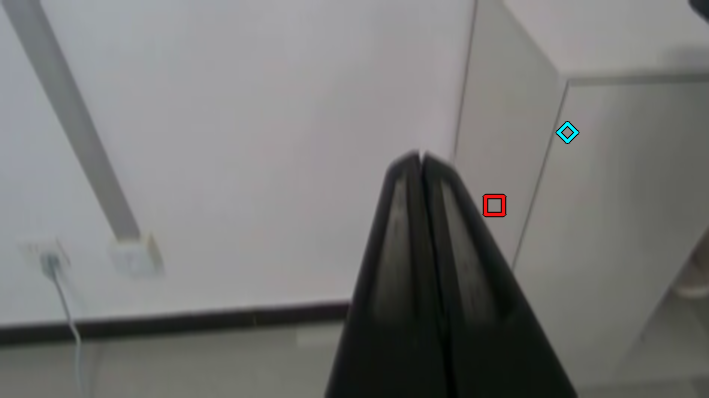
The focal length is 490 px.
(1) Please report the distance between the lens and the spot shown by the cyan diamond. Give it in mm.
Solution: 454
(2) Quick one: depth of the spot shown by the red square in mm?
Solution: 636
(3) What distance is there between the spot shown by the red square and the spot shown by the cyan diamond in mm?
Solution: 197
